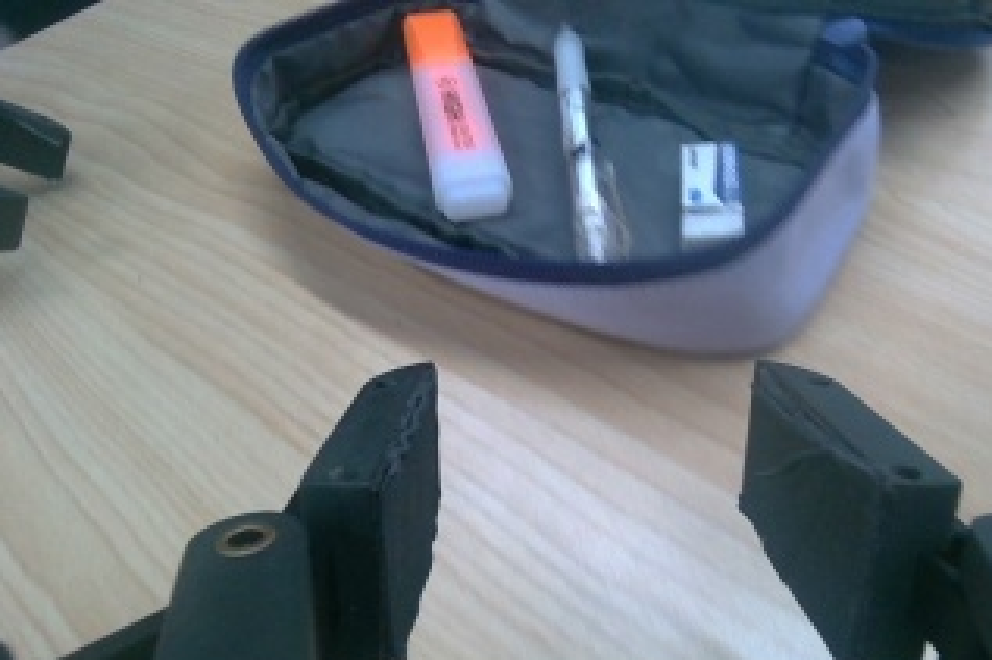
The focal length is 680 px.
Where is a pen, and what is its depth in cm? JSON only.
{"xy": [580, 142], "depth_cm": 21.5}
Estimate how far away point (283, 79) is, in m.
0.26
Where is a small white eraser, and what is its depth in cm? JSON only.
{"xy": [711, 176], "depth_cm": 20.5}
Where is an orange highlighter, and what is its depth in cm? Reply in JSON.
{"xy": [455, 111], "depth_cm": 23.6}
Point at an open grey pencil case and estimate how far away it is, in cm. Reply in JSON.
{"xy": [752, 308], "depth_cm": 16.8}
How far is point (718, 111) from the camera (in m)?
0.24
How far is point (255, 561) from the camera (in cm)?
6.3
